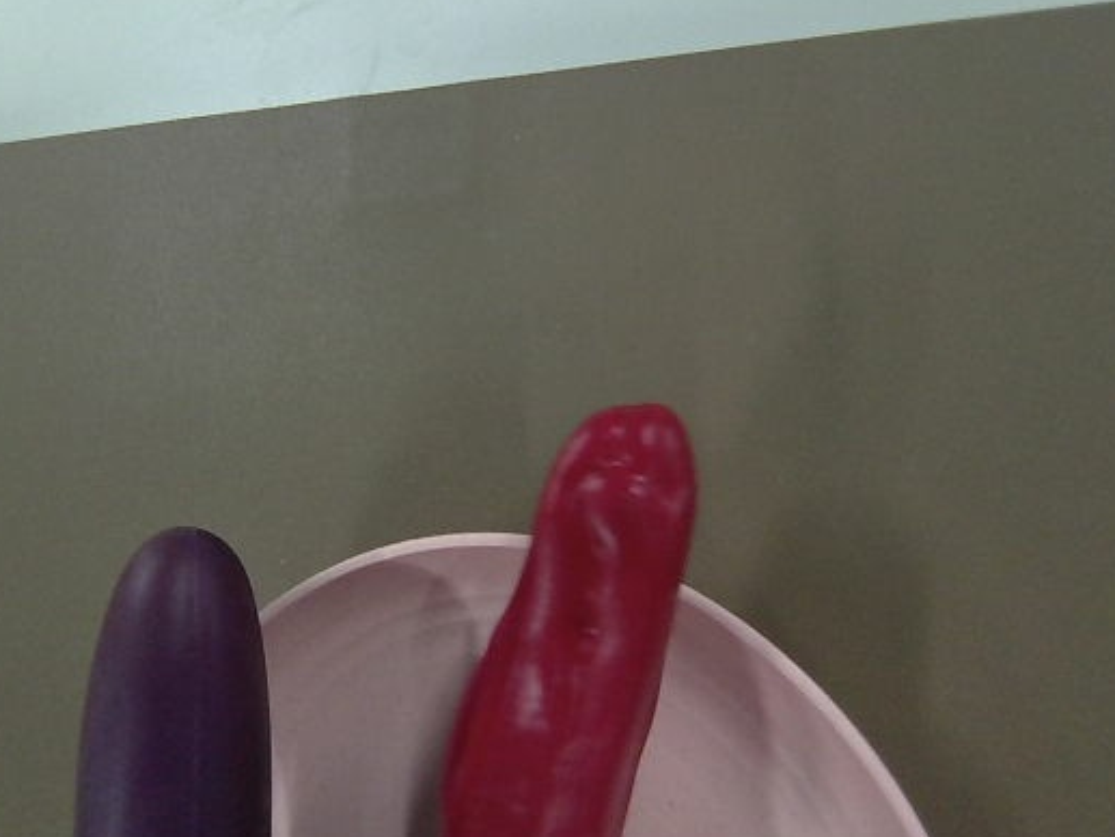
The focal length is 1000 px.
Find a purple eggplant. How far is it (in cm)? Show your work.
Position in the image: (171, 712)
Endpoints: (85, 705), (268, 705)
Apparent size = 268 - 85 = 183 px
True size ~ 3.7 cm
Distance from the camera = focal length * true size / apparent size = 1000 * 3.7 / 183 = 20.2 cm
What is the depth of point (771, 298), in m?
0.248
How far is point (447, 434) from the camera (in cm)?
27.1
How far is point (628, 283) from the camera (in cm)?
26.1
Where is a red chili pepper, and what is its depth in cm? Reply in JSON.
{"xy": [576, 667], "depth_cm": 20.7}
